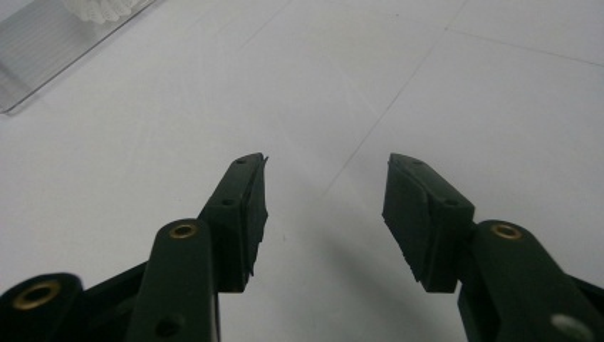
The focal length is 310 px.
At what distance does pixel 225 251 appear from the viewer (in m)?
0.074

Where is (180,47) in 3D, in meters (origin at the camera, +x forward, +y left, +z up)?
(0.240, 0.094, 0.096)

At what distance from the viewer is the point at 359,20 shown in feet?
0.709

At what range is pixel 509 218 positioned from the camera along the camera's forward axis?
130 mm

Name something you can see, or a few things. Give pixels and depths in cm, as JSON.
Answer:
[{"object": "bin", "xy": [44, 49], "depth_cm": 27.6}]

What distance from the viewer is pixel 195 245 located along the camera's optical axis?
65 millimetres

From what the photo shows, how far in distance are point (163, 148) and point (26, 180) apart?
0.094 m

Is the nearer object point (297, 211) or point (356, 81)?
point (297, 211)

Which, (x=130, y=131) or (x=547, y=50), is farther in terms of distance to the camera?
(x=130, y=131)

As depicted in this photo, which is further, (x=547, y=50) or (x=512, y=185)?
(x=547, y=50)

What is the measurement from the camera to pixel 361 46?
0.202m

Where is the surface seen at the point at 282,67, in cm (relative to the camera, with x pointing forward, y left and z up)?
(20.5, 1.2, 6.8)

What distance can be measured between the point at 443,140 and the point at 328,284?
3.56 inches

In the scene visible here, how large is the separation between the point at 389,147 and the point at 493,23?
0.373ft

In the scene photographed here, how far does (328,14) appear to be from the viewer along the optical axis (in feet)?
0.741

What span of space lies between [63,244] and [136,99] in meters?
0.105

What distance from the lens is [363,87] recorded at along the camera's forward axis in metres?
0.183

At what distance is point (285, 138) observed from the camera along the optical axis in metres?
0.174
